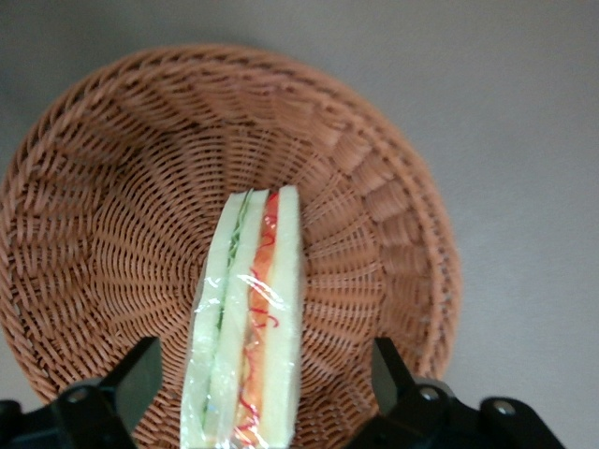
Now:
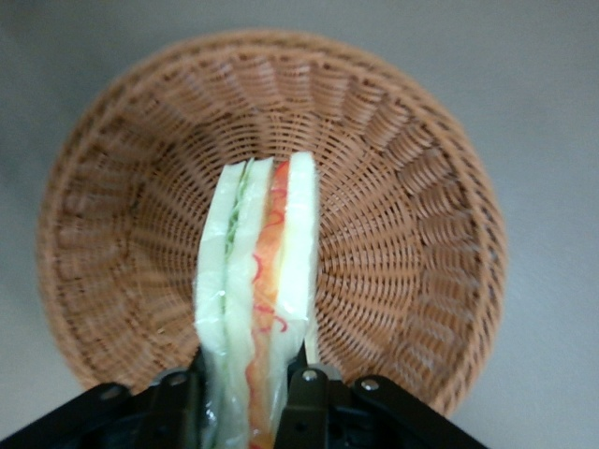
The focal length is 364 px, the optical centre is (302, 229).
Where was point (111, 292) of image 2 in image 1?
[69, 292]
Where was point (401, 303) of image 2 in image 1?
[357, 328]
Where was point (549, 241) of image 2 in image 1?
[514, 279]
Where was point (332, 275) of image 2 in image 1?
hidden
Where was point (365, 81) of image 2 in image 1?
[330, 108]
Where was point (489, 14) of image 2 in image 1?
[473, 42]
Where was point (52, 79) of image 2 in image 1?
[20, 69]
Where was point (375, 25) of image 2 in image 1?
[355, 43]
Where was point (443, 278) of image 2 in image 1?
[399, 309]
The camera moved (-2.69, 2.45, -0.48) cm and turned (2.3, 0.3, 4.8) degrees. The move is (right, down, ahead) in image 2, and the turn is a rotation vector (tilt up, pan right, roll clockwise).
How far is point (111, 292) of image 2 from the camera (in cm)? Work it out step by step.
Same point in image 1: (69, 292)
Lens distortion: small
Corrected for the turn = (69, 292) rotated by (-2.3, -0.3, -4.8) degrees = (71, 327)
Parallax in x = 71 - 111 = -40 px
Pixels from centre = 71 - 302 = -231 px
Depth = (focal length * move right - pixels from centre * move ahead) / parallax = (364 * (-2.69) - (-231) * (-0.48)) / (-40) = (-979.16 - 110.88) / (-40) = -1090.04 / (-40) = 27.3 cm
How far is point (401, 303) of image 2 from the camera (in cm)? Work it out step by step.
Same point in image 1: (357, 328)
Lens distortion: small
Corrected for the turn = (357, 328) rotated by (-2.3, -0.3, -4.8) degrees = (364, 339)
Parallax in x = 364 - 401 = -37 px
Pixels from centre = 364 - 302 = 62 px
Depth = (focal length * move right - pixels from centre * move ahead) / parallax = (364 * (-2.69) - 62 * (-0.48)) / (-37) = (-979.16 - (-29.76)) / (-37) = -949.4 / (-37) = 25.7 cm
